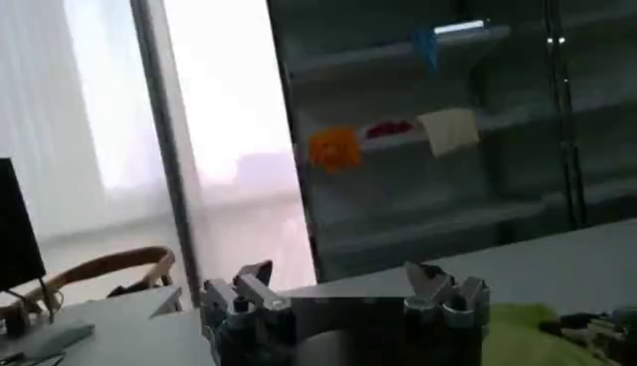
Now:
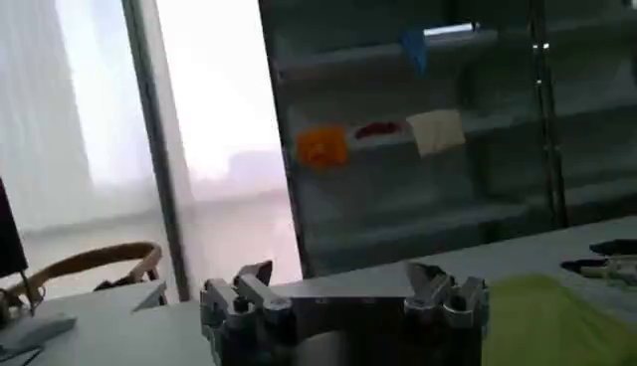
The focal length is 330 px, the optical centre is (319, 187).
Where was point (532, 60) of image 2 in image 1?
[547, 54]
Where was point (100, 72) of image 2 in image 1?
[111, 78]
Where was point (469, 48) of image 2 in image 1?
[480, 44]
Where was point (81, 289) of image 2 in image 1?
[95, 295]
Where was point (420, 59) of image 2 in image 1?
[432, 57]
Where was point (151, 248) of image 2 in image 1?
[164, 252]
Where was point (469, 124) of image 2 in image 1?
[483, 123]
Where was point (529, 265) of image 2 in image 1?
[556, 266]
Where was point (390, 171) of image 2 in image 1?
[402, 171]
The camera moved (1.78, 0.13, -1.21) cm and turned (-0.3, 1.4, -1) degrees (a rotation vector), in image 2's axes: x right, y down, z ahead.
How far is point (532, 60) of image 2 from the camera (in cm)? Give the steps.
In image 1: (547, 54)
Lens distortion: small
Corrected for the turn = (547, 54) rotated by (0.3, -1.4, 1) degrees = (538, 58)
Shift in x = 538 - 532 = 6 px, too small to triangulate
Depth by eye ≈ 116.2 cm
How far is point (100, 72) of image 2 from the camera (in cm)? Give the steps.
In image 1: (111, 78)
Lens distortion: small
Corrected for the turn = (111, 78) rotated by (0.3, -1.4, 1) degrees = (101, 71)
Shift in x = 101 - 100 = 1 px, too small to triangulate
Depth by eye ≈ 172.8 cm
